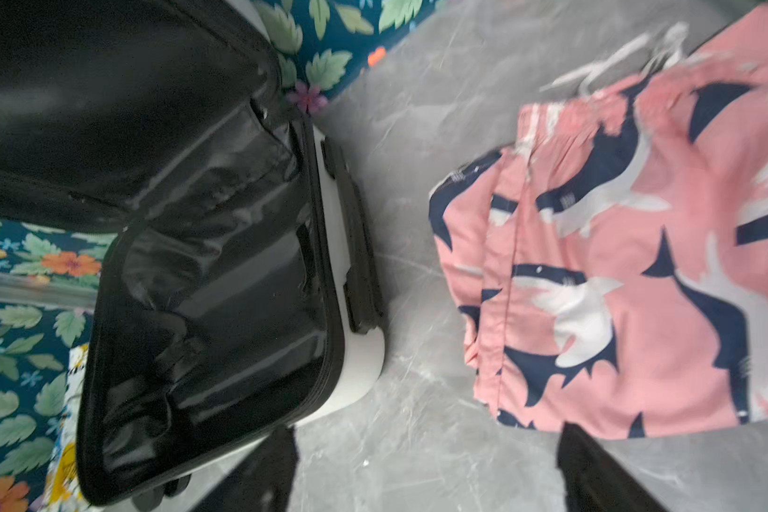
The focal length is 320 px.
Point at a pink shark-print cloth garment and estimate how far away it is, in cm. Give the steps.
Pixel: (646, 244)
Endpoints: (633, 77), (691, 431)
Size in pixels = √((691 − 633)² + (431 − 77)²) = 359 px
Actual size ≈ 25.0 cm
Distance = focal length × actual size / size in pixels = 320 × 25.0 / 359 = 22.3 cm
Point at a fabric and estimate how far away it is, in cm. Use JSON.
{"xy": [333, 28], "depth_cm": 45.8}
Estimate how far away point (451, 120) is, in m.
0.379
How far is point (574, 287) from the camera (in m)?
0.256
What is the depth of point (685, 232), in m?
0.224
